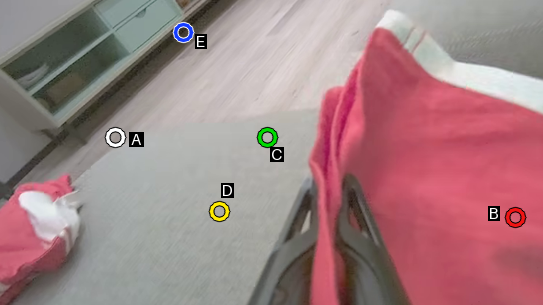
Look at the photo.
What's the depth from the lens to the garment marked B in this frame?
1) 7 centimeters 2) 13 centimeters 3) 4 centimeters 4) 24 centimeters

2

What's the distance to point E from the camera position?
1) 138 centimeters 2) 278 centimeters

2

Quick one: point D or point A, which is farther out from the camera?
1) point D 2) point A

2

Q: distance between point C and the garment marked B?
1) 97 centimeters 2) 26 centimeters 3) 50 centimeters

2

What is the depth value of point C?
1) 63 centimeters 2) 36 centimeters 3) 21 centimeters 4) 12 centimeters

2

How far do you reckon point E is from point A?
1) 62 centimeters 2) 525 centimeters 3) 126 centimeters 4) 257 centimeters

3

